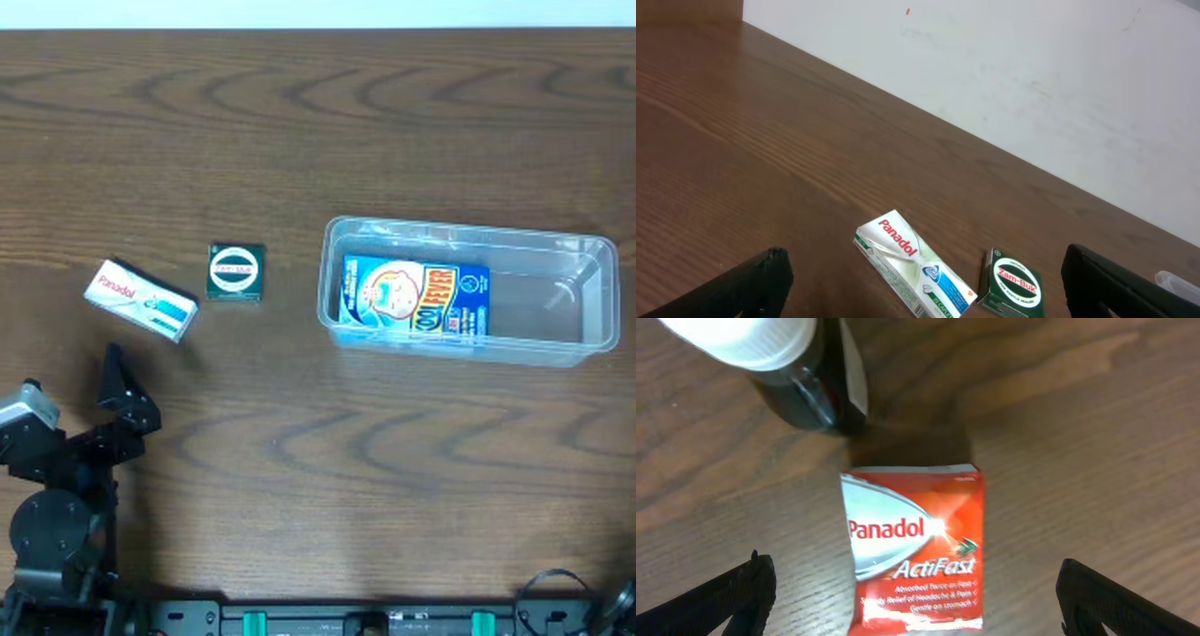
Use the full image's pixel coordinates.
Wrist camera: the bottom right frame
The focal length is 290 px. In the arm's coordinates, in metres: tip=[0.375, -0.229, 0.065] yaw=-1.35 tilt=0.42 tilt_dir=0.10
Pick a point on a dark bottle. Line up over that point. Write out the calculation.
Dark bottle: at (816, 393)
Going straight down, the gripper lands at: (911, 549)
Offset right in the image ≈ -0.033 m
Offset up in the image ≈ 0.063 m
Image right, in the arm's axes = (cos(yaw), sin(yaw)) = (cos(-1.35), sin(-1.35)) = (0.219, -0.976)
Image up, in the arm's axes = (-sin(yaw), cos(yaw)) = (0.976, 0.219)
Move = offset right × image right + offset up × image up = -0.033 × (0.219, -0.976) + 0.063 × (0.976, 0.219) = (0.054, 0.046) m
New position = tip + move = (0.375, -0.229) + (0.054, 0.046) = (0.429, -0.183) m
Length of the move = √(0.054² + 0.046²) = 0.071 m
Lined up before moving (within 0.02 m)? 0.071 ≥ 0.02, so no
